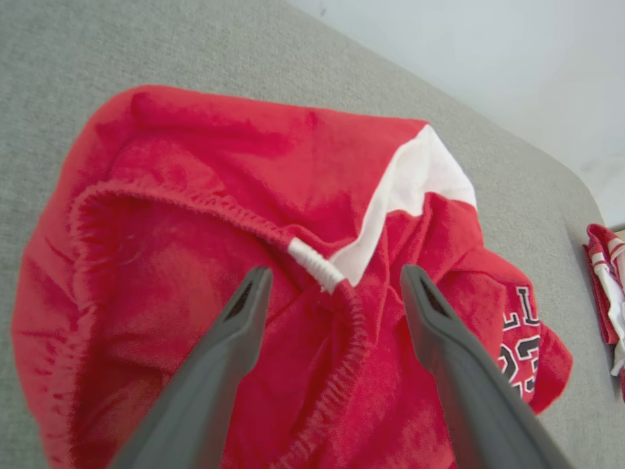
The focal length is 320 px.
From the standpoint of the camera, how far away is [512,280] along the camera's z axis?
14.0cm

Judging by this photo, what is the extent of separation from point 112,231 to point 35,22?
0.363 ft

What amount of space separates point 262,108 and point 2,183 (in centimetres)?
9.6

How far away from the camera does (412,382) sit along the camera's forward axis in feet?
0.388

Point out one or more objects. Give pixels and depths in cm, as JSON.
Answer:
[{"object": "garment", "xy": [182, 215], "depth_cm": 11.5}]

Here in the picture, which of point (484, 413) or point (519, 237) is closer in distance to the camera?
point (484, 413)

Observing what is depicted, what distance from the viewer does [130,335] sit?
10.1 centimetres

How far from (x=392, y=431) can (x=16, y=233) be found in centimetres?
14.1

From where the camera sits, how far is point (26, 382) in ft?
0.306

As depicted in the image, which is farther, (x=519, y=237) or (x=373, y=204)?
(x=519, y=237)

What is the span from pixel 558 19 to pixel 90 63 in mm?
568

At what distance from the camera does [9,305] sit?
10.1 centimetres

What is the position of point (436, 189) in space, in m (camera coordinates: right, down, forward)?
(0.057, -0.020, 0.144)

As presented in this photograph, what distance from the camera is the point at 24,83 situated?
0.410 ft

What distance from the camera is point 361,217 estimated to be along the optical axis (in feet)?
0.373

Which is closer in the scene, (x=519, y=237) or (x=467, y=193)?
(x=467, y=193)

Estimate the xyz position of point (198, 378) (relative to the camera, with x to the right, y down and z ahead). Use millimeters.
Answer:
(-23, 29, 67)

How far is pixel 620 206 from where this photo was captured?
931 mm
